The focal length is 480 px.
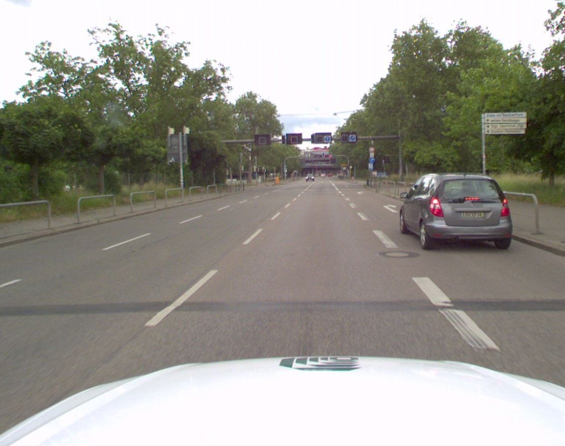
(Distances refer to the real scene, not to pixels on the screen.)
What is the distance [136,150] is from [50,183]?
23.0ft

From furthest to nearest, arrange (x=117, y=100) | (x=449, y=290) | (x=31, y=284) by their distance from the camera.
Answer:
1. (x=117, y=100)
2. (x=31, y=284)
3. (x=449, y=290)

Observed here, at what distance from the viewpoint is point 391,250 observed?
9635 mm

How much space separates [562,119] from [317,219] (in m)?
11.2

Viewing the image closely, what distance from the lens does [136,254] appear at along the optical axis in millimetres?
10263

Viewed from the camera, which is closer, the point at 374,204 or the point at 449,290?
the point at 449,290

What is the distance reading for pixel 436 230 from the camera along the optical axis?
8.71 metres

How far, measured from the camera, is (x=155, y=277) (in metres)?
7.95

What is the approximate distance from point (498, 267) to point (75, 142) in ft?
63.8

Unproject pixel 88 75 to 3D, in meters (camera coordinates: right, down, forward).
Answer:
(-17.63, -13.49, 44.35)

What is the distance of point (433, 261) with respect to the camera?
27.2ft

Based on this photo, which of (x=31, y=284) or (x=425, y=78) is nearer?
(x=31, y=284)

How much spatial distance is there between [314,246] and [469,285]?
166 inches

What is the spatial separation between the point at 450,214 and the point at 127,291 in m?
5.68

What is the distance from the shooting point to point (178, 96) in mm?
43449

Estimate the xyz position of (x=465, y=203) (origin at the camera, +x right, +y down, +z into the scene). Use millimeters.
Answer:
(3418, -353, 8739)

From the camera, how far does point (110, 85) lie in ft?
152

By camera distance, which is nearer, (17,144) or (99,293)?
(99,293)

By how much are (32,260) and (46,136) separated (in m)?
11.6

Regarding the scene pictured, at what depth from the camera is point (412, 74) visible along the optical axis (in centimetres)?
4507

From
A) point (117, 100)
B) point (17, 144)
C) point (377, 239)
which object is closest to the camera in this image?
point (377, 239)

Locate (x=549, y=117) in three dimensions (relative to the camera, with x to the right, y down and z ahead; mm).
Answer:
(11452, -4435, 19559)

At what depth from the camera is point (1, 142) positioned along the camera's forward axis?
67.3ft
